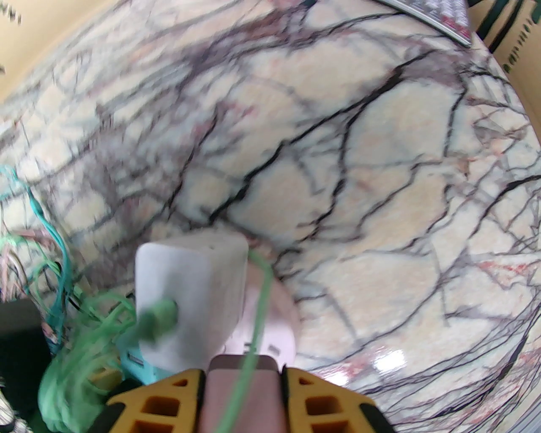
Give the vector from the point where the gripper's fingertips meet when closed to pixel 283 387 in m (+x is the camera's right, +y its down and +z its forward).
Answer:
(0.010, 0.002, -0.016)

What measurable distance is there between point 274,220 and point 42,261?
0.823 feet

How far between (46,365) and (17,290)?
264mm

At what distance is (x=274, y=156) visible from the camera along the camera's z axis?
20.3 centimetres

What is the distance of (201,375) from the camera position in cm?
8.0

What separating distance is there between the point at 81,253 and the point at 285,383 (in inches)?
9.17

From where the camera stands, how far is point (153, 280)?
92 mm

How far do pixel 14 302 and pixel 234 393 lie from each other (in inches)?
4.47

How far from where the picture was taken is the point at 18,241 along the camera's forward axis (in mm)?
264

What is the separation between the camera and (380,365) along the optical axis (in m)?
0.171

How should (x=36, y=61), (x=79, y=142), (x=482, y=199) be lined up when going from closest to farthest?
(x=482, y=199) < (x=79, y=142) < (x=36, y=61)

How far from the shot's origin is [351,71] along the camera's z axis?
0.641 ft

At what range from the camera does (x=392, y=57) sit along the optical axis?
0.617ft

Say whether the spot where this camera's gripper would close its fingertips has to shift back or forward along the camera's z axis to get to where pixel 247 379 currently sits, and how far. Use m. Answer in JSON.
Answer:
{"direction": "back", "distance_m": 0.017}

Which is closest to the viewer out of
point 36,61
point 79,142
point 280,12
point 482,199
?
point 482,199

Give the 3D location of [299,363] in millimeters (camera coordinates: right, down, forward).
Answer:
(40, 105, 185)

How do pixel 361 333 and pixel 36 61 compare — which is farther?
pixel 36 61

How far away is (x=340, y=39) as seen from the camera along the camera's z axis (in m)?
0.200

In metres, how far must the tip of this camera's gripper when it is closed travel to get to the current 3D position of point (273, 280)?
0.103

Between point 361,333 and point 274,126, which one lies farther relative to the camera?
point 274,126

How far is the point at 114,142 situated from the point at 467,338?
35.4 cm

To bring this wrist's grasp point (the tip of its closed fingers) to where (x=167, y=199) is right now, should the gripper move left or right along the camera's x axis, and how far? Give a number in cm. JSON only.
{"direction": "left", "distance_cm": 6.3}

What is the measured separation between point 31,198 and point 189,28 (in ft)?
0.853

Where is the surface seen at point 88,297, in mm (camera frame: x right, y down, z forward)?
(-146, 73, 229)

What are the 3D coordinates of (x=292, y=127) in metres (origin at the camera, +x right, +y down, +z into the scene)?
(0.036, -0.068, 0.202)

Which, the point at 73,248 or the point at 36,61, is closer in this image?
the point at 73,248

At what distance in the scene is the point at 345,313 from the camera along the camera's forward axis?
0.182 metres
